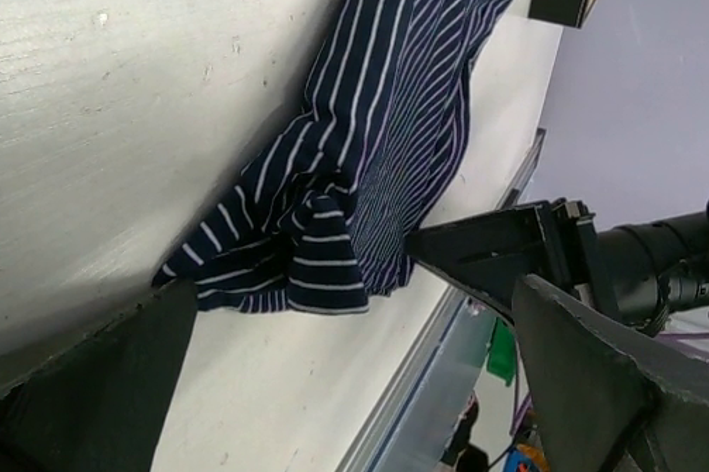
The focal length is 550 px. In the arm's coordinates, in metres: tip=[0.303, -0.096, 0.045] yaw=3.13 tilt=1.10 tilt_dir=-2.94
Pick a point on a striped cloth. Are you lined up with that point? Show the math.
Striped cloth: pixel (306, 236)
Where the gripper would land if lowered straight down: (241, 238)
Gap right in the picture ~ 0.010 m
Gap up in the picture ~ -0.001 m
Picture right, in the arm's axes = (cos(yaw), sin(yaw)) = (cos(3.13), sin(3.13)) = (-1.000, 0.012)
Picture up, in the arm's axes = (-sin(yaw), cos(yaw)) = (-0.012, -1.000)
Move = gap right * picture right + gap up * picture up = 0.010 * (-1.000, 0.012) + (-0.001) * (-0.012, -1.000) = (-0.010, 0.001) m
New position = tip + move = (0.303, -0.096) + (-0.010, 0.001) = (0.293, -0.095) m
Distance to move = sqrt((-0.010)**2 + 0.001**2) = 0.010 m
Lined up (within 0.02 m)? 0.010 < 0.02, so yes
